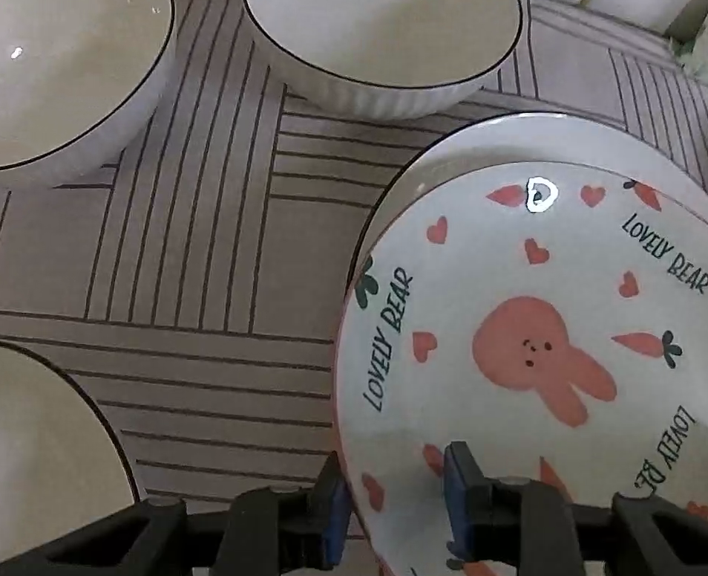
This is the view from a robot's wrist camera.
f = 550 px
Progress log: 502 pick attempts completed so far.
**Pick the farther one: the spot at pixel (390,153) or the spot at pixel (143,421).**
spot at pixel (390,153)

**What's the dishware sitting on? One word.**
Tablecloth

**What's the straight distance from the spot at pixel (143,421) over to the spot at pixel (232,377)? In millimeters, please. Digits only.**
36

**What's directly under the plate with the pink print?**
Another white dish with a dark rim is under the printed plate.

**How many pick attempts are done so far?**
502 pick attempts have been completed so far.

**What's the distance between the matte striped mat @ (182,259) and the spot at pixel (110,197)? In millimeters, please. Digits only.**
44

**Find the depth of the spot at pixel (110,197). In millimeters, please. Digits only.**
213

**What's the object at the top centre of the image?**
White ribbed bowl with dark rim

